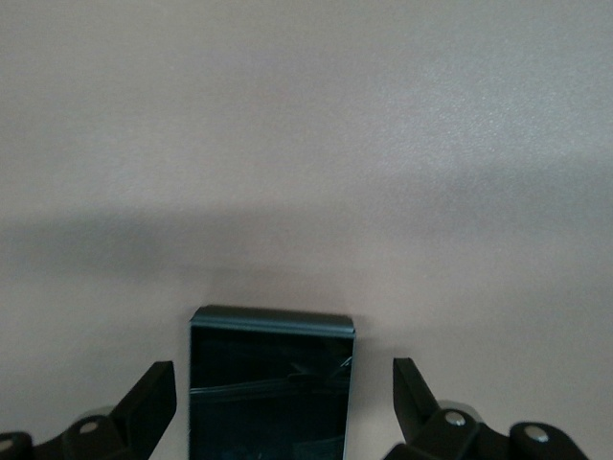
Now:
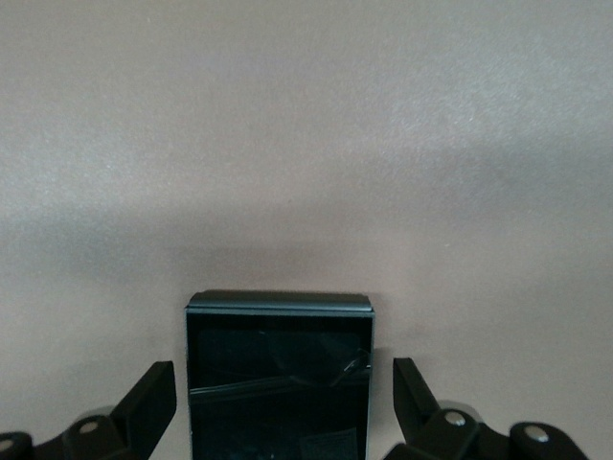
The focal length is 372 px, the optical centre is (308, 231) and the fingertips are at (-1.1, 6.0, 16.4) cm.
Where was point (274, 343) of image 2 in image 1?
[268, 353]
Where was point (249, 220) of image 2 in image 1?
[250, 244]
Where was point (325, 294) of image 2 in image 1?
[315, 315]
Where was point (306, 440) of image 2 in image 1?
[301, 446]
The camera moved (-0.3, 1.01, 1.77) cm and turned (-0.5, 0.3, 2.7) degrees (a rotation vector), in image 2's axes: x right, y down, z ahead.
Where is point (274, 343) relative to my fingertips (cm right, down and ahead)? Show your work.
Same point in image 1: (268, 353)
Lens distortion: small
With the camera's turn undone = (268, 353) rotated by (0.5, -0.3, -2.7) degrees = (272, 351)
Disparity in y = 351 - 343 = 8 px, too small to triangulate
Depth ~ 13.9 cm
Right of the camera = (x - centre x) * depth / focal length = (274 - 308) * 13.9 / 372 = -1.3 cm
Down from the camera = (y - centre y) * depth / focal length = (343 - 231) * 13.9 / 372 = 4.2 cm
From the fingertips = (right, down, depth) - fingertips = (-1.3, 4.2, 13.9) - (-1.1, 6.0, 16.4) = (-0.2, -1.8, -2.5) cm
If I closed now, would that point be between the fingertips? no
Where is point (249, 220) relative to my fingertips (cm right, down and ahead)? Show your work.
Same point in image 1: (250, 244)
Lens distortion: small
With the camera's turn undone = (250, 244) rotated by (0.5, -0.3, -2.7) degrees = (249, 244)
Disparity in y = 244 - 220 = 24 px
Pixels from centre = 244 - 231 = 13 px
Depth = (focal length * move down - pixels from centre * move ahead) / disparity = (372 * 1.01 - 13 * 1.77) / 24 = (375.72 - 23.01) / 24 = 352.71 / 24 = 14.7 cm
Right of the camera = (x - centre x) * depth / focal length = (249 - 308) * 14.7 / 372 = -2.3 cm
Down from the camera = (y - centre y) * depth / focal length = (220 - 231) * 14.7 / 372 = -0.4 cm
From the fingertips = (right, down, depth) - fingertips = (-2.3, -0.4, 14.7) - (-1.1, 6.0, 16.4) = (-1.2, -6.4, -1.7) cm
If I closed now, would that point be between the fingertips? no
